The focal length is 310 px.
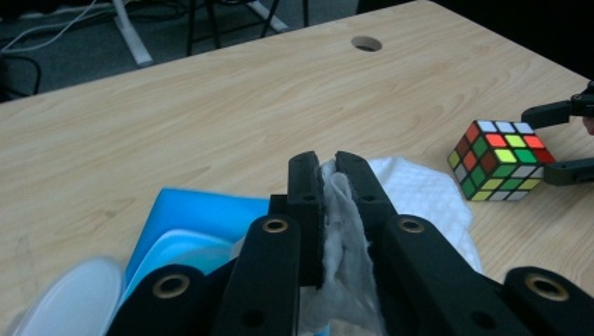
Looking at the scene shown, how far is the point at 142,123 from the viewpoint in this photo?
33.0cm

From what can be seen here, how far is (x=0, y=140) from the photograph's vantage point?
30.0 cm

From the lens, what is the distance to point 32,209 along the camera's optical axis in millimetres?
255

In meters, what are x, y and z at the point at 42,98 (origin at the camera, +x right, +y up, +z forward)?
(-0.290, 0.080, 0.344)

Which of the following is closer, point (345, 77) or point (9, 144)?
point (9, 144)

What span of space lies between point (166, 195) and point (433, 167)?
26.3cm

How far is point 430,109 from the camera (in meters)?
0.386

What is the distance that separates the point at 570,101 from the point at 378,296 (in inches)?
13.47

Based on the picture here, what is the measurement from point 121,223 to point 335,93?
11.02 inches

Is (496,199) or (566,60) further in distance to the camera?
(566,60)

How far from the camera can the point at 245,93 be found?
0.378m

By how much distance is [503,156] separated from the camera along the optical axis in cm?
25.9

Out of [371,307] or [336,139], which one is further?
[336,139]

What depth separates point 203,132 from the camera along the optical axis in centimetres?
32.8

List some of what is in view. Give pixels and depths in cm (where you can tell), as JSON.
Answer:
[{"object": "cube", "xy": [500, 160], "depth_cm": 25.6}, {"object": "pack", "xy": [196, 216], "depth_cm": 18.6}, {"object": "white wipe", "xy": [420, 192]}]

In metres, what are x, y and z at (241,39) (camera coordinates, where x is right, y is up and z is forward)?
(-0.283, 0.656, 1.546)

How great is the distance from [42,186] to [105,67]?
4.388ft

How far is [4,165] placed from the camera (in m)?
0.281
